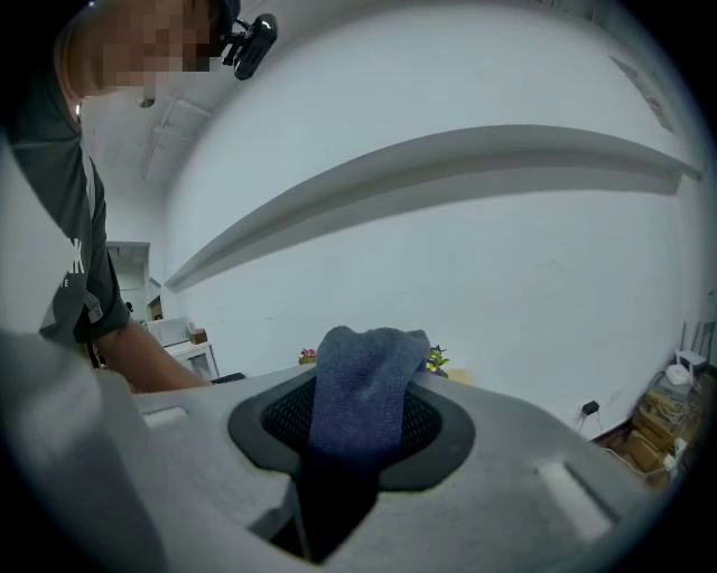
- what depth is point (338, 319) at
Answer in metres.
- around 0.69 m
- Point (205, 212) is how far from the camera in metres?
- around 0.86 m
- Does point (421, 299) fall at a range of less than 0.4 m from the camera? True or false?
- false
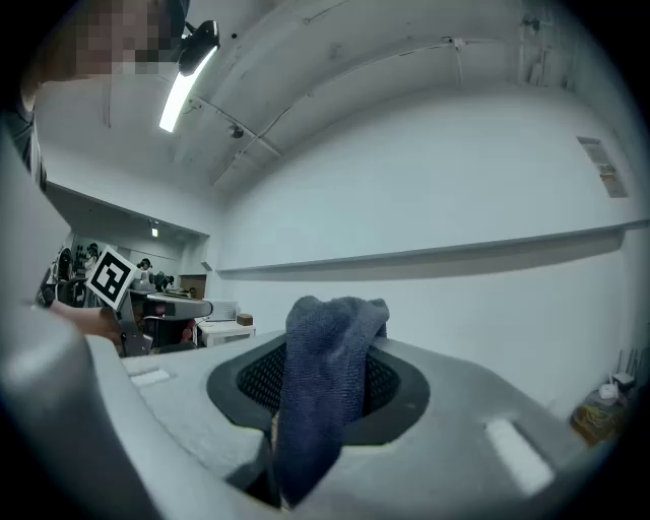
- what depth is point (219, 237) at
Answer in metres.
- around 2.68 m
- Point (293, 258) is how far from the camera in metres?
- around 1.38 m
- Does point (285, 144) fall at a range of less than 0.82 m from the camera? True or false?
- false
